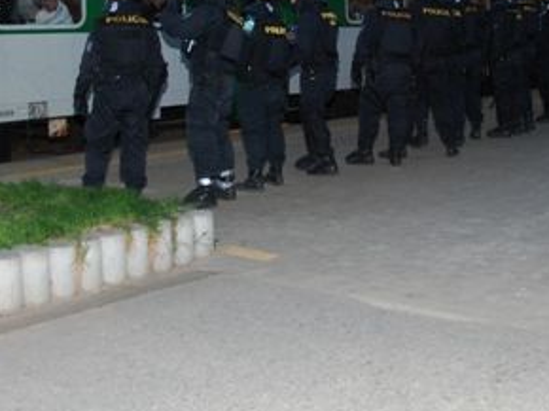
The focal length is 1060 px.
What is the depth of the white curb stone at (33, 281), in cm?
559.8
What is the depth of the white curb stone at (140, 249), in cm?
624.2
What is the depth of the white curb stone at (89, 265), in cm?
592.8
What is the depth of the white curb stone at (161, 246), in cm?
639.8
